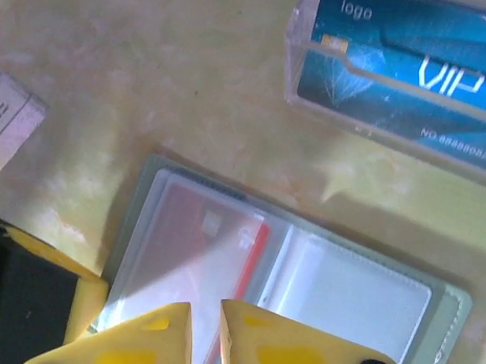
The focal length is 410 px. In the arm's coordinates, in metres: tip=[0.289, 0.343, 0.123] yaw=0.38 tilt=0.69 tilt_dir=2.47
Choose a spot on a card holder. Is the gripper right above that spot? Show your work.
Card holder: pixel (201, 242)
Spot straight below the gripper: (288, 270)
Error right in the image ≈ -0.041 m
Error up in the image ≈ 0.013 m
Image right, in the arm's axes = (cos(yaw), sin(yaw)) = (cos(0.38), sin(0.38)) = (0.929, 0.371)
Image up, in the arm's axes = (-sin(yaw), cos(yaw)) = (-0.371, 0.929)
Move = error right * image right + error up * image up = -0.041 * (0.929, 0.371) + 0.013 * (-0.371, 0.929) = (-0.043, -0.003) m
New position = tip + move = (0.289, 0.343) + (-0.043, -0.003) = (0.246, 0.340) m
Distance to move = sqrt((-0.043)^2 + (-0.003)^2) = 0.043 m
Lined up (within 0.02 m)? 0.043 >= 0.02, so no
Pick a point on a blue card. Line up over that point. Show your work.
Blue card: pixel (463, 53)
Spot straight below the gripper: (288, 270)
Error right in the image ≈ 0.071 m
Error up in the image ≈ 0.077 m
Image right, in the arm's axes = (cos(yaw), sin(yaw)) = (cos(0.38), sin(0.38)) = (0.929, 0.371)
Image up, in the arm's axes = (-sin(yaw), cos(yaw)) = (-0.371, 0.929)
Move = error right * image right + error up * image up = 0.071 * (0.929, 0.371) + 0.077 * (-0.371, 0.929) = (0.037, 0.098) m
New position = tip + move = (0.289, 0.343) + (0.037, 0.098) = (0.326, 0.441) m
Distance to move = sqrt(0.037^2 + 0.098^2) = 0.105 m
Lined up to begin with (within 0.02 m)? 0.105 >= 0.02, so no
